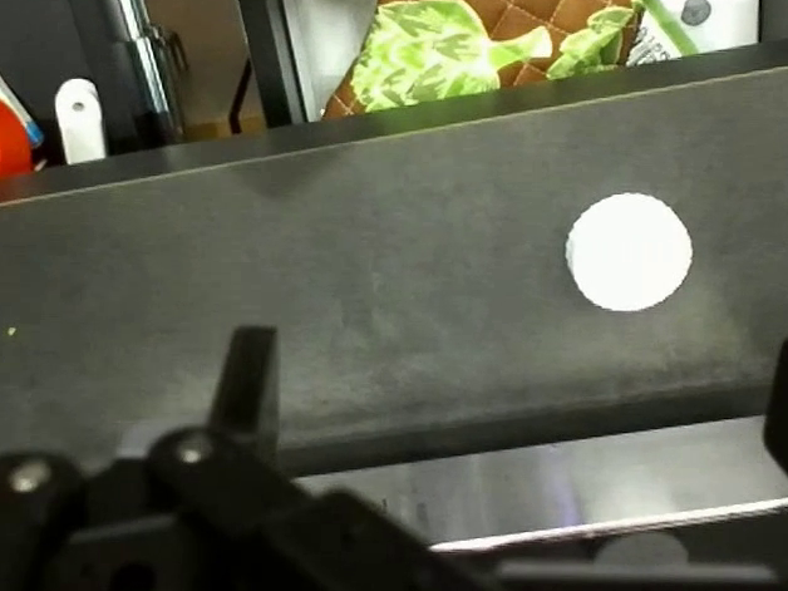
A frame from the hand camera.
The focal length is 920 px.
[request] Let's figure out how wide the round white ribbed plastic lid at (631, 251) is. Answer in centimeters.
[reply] 5.3 centimeters.
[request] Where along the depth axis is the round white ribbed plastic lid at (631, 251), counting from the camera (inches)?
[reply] 16.2 inches.
